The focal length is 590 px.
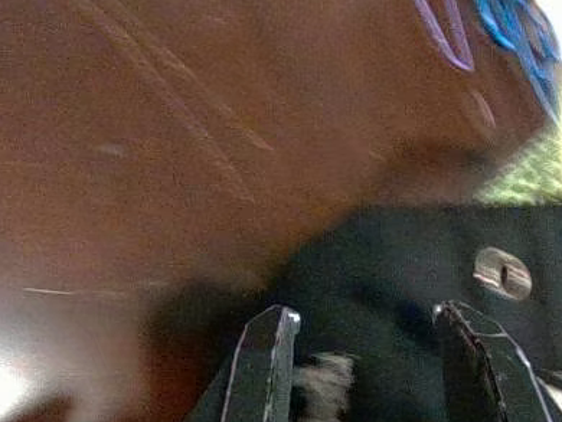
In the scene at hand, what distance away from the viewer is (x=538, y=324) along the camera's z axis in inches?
5.74

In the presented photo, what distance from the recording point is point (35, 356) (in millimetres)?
111

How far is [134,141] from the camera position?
0.452ft

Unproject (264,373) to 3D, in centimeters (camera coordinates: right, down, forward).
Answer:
(-0.2, 2.3, 8.3)

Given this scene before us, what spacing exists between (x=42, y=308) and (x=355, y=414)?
2.49 inches

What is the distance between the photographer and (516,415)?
0.074m

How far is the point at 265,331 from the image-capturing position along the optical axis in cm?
9.3

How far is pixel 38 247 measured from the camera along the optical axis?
11.8 cm

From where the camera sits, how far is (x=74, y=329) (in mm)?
117

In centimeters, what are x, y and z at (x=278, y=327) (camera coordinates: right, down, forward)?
(0.0, 1.9, 9.5)

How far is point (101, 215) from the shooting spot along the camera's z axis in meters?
0.128

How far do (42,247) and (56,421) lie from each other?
0.033 metres

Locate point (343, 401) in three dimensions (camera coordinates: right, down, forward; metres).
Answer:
(0.012, 0.037, 0.113)

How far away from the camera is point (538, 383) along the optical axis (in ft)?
0.262
